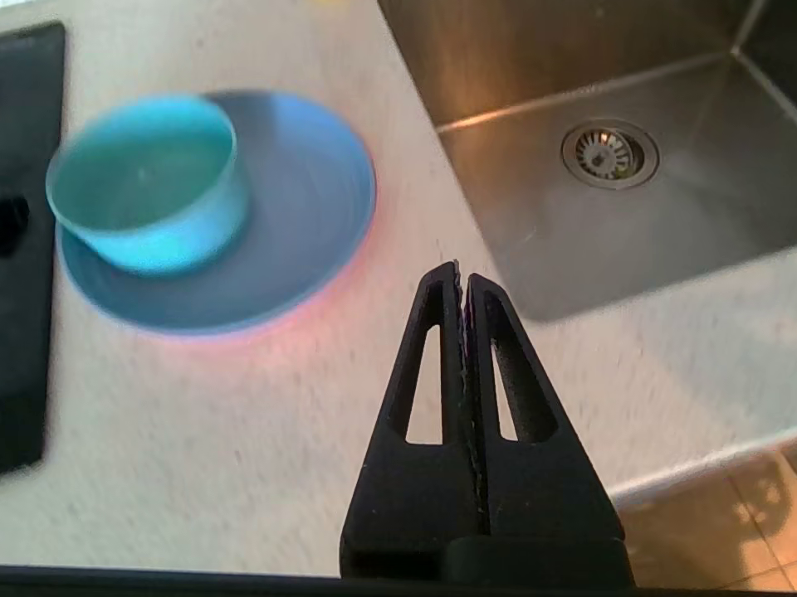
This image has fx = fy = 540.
width (the small teal bowl)	4.3 inches
